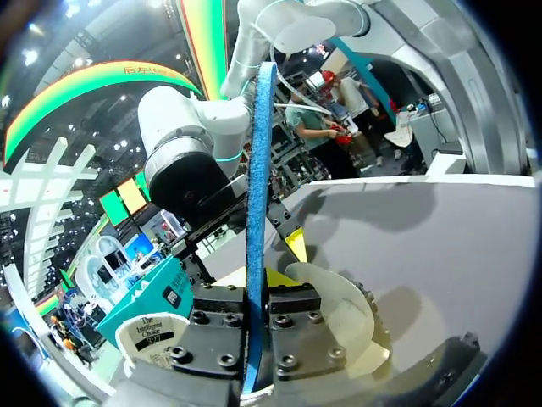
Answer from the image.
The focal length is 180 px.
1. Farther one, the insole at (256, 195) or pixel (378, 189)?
Pixel (378, 189).
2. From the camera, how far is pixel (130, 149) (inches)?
189.5 inches.
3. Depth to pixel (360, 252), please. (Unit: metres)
0.248 metres.
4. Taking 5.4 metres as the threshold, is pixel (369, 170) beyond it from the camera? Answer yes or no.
No.
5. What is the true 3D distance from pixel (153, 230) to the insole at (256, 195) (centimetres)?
692.9 centimetres.
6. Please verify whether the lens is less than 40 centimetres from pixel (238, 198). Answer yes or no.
Yes.
